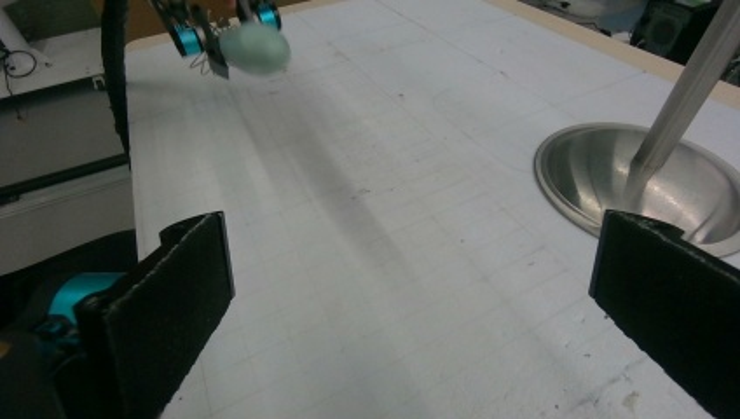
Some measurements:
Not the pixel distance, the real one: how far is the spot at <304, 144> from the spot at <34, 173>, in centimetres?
161.2 centimetres.
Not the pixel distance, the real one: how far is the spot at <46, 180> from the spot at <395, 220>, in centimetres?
160.1 centimetres.
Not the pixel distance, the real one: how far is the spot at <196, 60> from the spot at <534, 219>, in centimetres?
44.2 centimetres.
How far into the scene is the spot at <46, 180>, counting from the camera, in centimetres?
134.9 centimetres.
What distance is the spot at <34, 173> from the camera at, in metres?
1.411 metres.
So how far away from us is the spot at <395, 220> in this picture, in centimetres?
26.9 centimetres.
